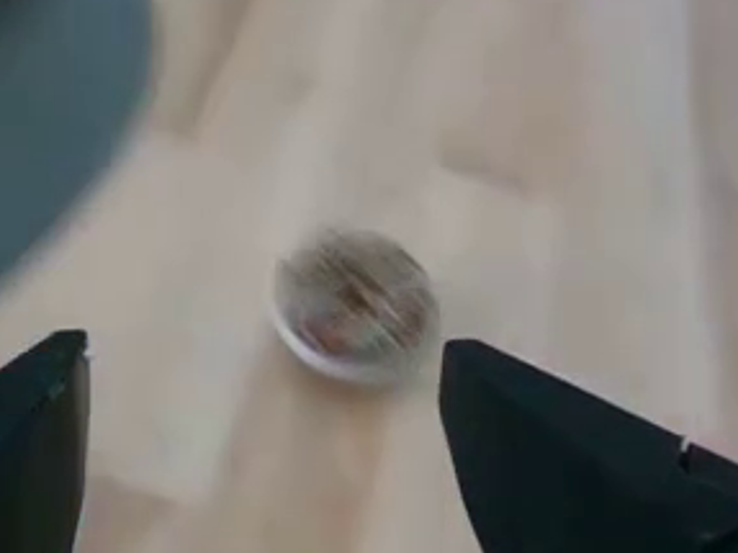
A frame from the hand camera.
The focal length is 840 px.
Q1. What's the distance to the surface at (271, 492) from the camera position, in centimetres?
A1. 23.0 cm

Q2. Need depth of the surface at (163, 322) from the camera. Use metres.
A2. 0.254 m

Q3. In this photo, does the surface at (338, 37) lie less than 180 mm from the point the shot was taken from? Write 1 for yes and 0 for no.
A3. 0

